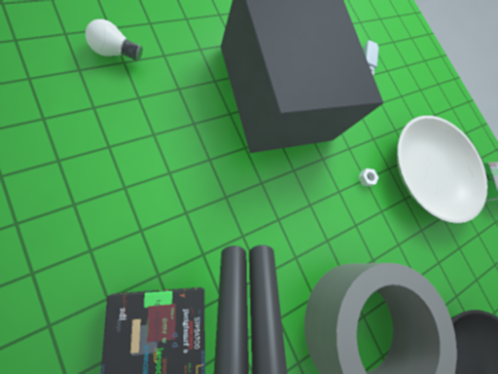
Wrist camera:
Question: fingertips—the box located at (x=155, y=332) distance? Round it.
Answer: ~4 inches

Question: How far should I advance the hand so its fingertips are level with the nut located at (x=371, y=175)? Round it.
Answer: ~6 inches

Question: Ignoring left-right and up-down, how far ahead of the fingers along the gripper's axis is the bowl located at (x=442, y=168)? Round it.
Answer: ~7 inches

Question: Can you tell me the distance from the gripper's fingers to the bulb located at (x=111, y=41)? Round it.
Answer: ~8 inches

